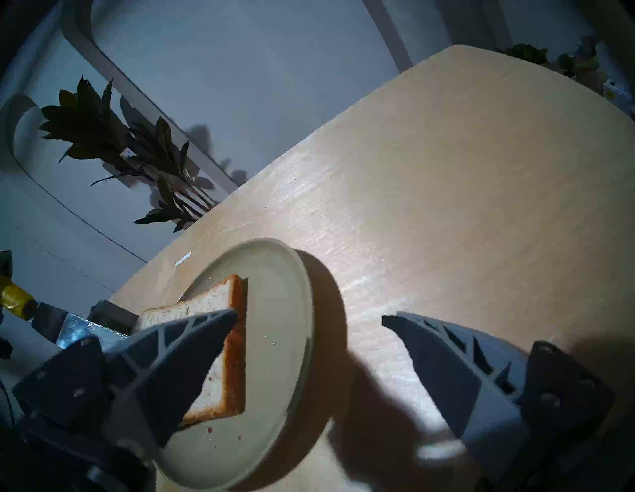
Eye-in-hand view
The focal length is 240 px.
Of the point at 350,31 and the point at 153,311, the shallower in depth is the point at 153,311.
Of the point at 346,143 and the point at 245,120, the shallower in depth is the point at 346,143.
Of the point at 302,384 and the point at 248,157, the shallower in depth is the point at 302,384.
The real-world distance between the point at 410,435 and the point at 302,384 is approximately 6 centimeters.
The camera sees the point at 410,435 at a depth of 10 centimeters.
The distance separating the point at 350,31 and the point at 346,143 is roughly 126 centimeters.
